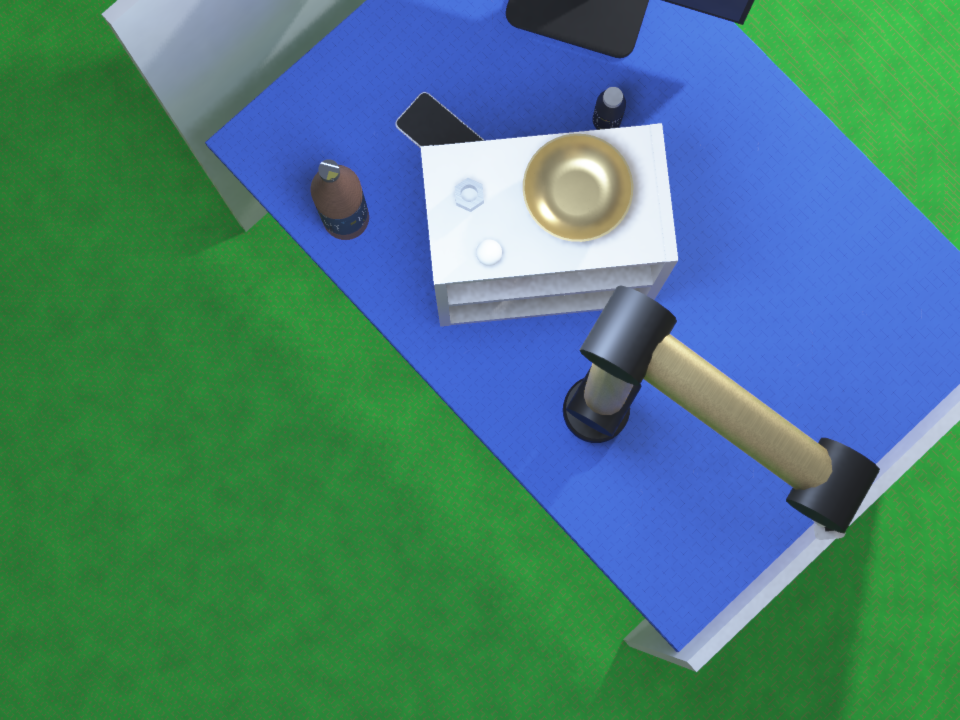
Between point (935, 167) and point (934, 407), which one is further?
point (935, 167)

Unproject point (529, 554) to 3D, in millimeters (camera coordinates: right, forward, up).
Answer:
(105, 3441, -411)

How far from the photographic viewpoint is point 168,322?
3.510 metres

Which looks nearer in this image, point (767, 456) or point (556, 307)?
point (767, 456)

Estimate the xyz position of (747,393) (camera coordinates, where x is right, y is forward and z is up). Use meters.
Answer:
(0.312, 1.896, -0.039)

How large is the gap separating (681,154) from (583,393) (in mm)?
493

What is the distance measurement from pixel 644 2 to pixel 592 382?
2.633ft

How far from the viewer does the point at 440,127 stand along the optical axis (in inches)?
103.85

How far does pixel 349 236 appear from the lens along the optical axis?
259.7cm

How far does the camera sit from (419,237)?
2.621 metres

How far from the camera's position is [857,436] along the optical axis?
2.576 m

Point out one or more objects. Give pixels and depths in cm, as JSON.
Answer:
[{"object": "ball", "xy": [488, 252], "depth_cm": 221.0}, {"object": "bottle", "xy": [609, 109], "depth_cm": 254.1}]

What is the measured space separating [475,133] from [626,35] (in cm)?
29.6

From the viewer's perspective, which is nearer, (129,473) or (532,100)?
(532,100)

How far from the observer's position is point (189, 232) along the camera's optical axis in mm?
3537

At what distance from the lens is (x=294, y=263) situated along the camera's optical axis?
3.528 metres

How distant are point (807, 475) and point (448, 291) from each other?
70.5cm

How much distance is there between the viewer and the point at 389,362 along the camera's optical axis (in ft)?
11.476
